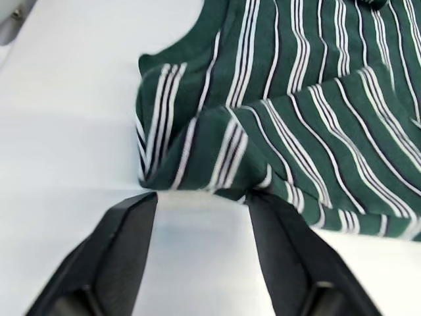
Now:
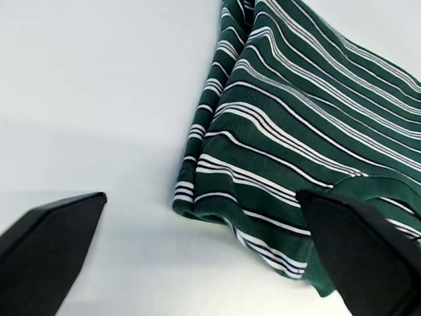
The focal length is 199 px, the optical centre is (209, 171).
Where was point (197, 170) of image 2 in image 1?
moved
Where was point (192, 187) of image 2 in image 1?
moved
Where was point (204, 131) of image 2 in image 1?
moved
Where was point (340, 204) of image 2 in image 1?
on the gripper
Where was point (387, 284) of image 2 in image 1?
on the gripper
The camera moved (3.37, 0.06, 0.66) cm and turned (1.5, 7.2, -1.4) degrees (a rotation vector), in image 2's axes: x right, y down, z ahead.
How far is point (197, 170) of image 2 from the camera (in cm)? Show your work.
Same point in image 1: it moved, so can't triangulate
Estimated depth: about 12.0 cm
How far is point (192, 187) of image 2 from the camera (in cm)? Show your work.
Same point in image 1: it moved, so can't triangulate
Estimated depth: about 11.7 cm
